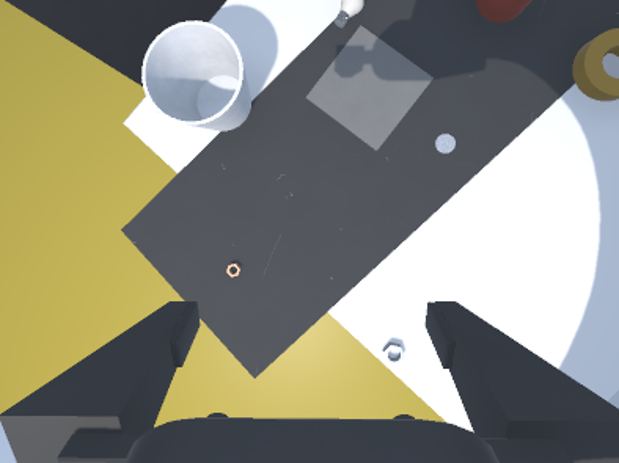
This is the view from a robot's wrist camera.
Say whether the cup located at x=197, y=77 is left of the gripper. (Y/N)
Y
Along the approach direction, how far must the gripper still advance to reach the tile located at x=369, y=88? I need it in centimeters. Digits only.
31.4
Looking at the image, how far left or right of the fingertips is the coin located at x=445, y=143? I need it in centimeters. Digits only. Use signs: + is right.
+13.7
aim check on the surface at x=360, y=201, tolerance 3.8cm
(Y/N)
N
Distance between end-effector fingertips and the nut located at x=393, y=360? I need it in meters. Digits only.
0.309
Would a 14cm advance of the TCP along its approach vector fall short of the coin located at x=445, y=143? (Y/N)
Y
